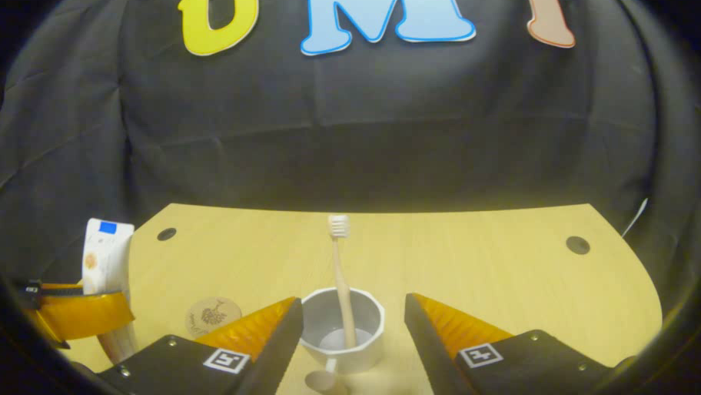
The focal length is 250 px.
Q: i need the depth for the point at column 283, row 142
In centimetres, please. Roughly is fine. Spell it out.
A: Fifty-four centimetres.
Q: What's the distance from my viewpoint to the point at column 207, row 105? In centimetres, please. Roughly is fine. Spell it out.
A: Fifty-two centimetres.
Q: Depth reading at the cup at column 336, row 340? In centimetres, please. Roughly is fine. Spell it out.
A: Twenty-four centimetres.
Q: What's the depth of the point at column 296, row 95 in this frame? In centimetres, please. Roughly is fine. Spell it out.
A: Forty-seven centimetres.
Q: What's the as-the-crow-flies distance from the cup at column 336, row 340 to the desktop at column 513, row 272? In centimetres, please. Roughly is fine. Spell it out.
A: Twenty-seven centimetres.
